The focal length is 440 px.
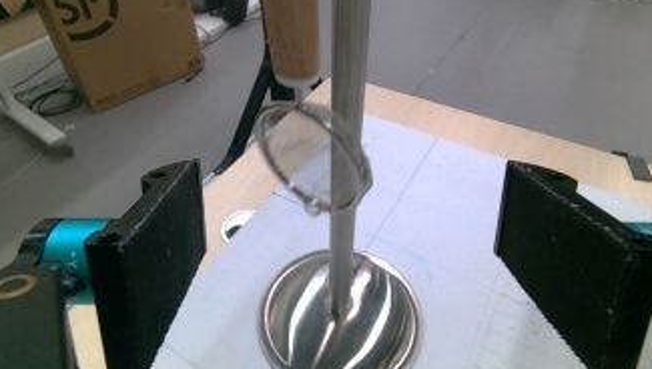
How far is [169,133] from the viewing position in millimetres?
1602

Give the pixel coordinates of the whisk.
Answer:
(291, 37)

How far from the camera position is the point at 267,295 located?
0.413m

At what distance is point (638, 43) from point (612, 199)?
2026mm

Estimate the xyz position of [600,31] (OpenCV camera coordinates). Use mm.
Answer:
(1349, -757, 2146)

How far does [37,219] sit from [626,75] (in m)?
2.286

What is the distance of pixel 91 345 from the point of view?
0.385 m

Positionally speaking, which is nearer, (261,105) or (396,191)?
(396,191)

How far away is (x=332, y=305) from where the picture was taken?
381 mm

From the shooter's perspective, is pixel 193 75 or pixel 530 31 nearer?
pixel 193 75

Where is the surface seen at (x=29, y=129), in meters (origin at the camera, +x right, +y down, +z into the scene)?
(-1.081, -0.200, 1.517)

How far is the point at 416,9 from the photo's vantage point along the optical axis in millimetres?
2349

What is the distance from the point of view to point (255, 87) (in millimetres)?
1441

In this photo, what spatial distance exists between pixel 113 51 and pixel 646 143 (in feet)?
6.419

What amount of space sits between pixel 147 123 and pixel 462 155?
4.624 feet

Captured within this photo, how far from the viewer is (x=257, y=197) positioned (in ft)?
1.733

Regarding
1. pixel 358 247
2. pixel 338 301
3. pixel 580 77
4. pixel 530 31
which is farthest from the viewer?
pixel 530 31

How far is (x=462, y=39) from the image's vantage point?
6.883 feet
